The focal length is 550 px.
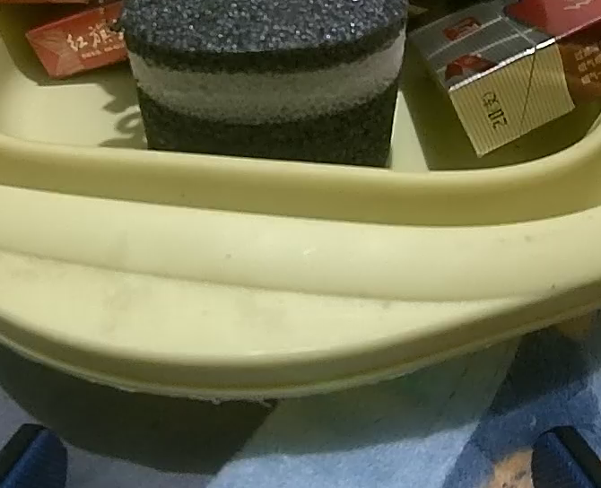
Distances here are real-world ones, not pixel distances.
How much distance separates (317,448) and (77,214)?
6.1 centimetres

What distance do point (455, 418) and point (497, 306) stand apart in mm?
36

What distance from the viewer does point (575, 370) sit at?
0.111m

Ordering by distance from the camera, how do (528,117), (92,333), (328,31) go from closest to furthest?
(92,333) → (328,31) → (528,117)

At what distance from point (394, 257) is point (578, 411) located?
0.208 ft

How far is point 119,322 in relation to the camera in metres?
0.077

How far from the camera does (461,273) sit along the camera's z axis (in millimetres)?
78

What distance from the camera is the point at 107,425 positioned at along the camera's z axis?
10.6 cm

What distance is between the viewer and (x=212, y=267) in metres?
0.081

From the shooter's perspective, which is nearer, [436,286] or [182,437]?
[436,286]

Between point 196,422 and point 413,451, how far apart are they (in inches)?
1.71

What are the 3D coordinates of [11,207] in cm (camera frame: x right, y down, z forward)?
(-5.1, -0.7, 8.8)

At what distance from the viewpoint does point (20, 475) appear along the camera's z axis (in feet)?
0.263

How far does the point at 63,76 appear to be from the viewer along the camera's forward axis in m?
0.176

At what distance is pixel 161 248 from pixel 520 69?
0.312 ft

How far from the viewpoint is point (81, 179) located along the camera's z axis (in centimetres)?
10.3

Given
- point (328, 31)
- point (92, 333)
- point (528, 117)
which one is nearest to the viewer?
point (92, 333)

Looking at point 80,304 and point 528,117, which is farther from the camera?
point 528,117

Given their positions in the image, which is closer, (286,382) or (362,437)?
(286,382)

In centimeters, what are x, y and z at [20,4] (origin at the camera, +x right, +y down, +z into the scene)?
(-9.7, -8.6, 16.2)

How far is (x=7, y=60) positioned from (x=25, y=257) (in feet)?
0.389

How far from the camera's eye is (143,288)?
8.0 centimetres

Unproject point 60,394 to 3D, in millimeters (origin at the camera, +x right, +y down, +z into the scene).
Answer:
(-53, 33, 110)
